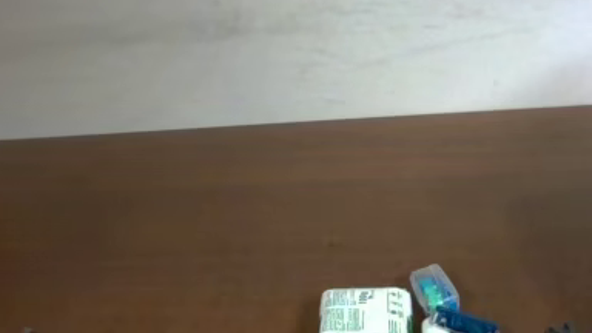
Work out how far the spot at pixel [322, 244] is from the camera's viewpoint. 40.9 cm
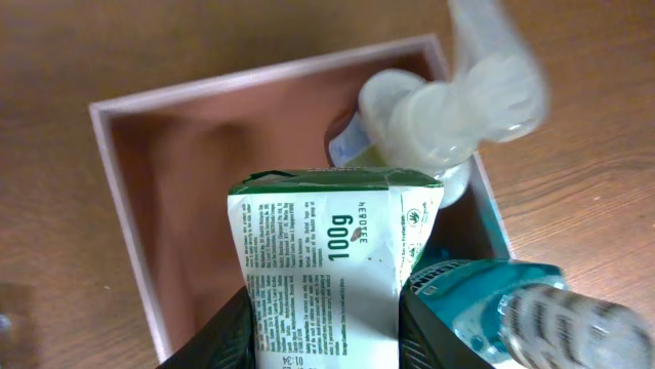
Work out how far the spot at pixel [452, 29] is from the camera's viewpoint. 31.9 cm
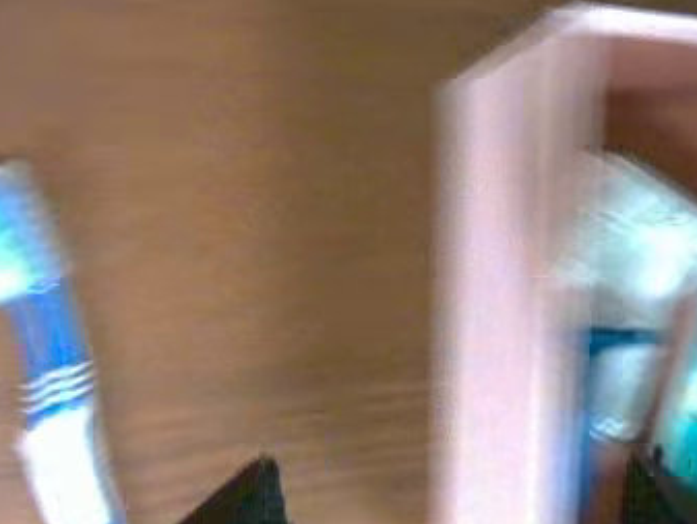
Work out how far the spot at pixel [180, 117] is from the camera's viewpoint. 22.3 cm
